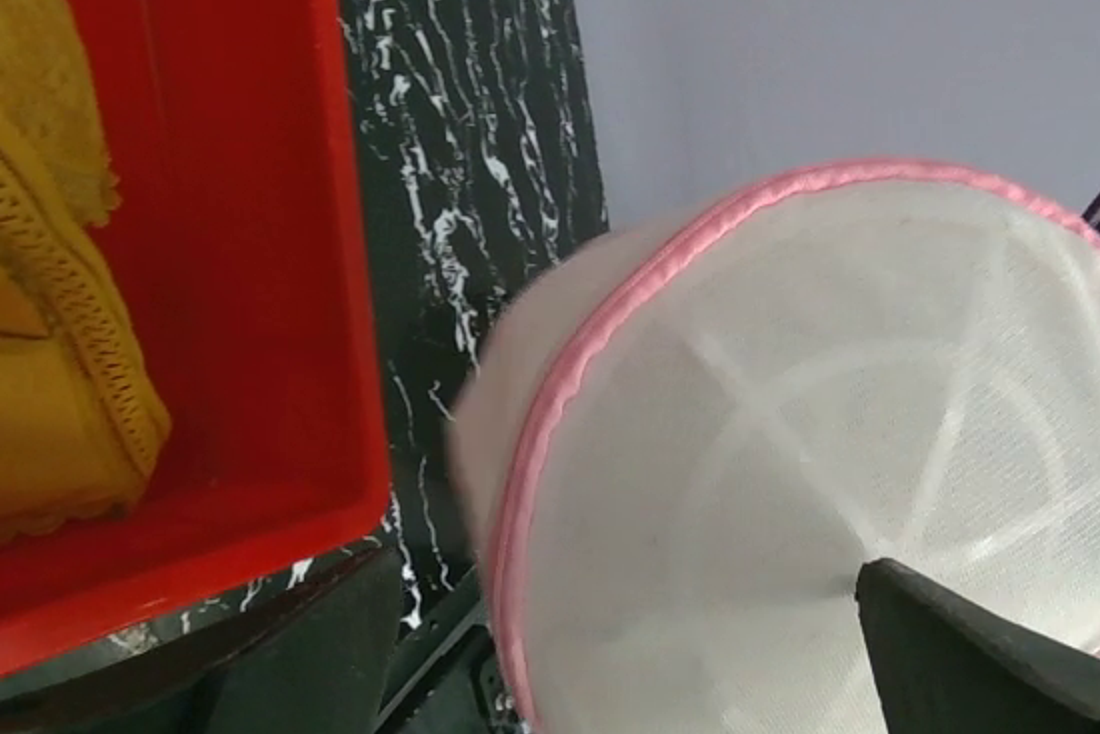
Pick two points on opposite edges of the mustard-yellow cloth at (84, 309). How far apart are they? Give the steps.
True size: about 13.7 cm
Edge pixels: (84, 517), (85, 57)
Apparent size = sqrt((85 - 84)^2 + (517 - 57)^2) = 460 px
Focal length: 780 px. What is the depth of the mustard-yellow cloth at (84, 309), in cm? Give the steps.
Depth = focal length * true size / apparent size = 780 * 13.7 / 460 = 23.2 cm
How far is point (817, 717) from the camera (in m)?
0.162
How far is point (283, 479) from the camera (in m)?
0.306
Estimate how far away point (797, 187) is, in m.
0.144
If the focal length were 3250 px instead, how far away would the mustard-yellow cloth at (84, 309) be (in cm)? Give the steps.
Depth = focal length * true size / apparent size = 3250 * 13.7 / 460 = 96.8 cm
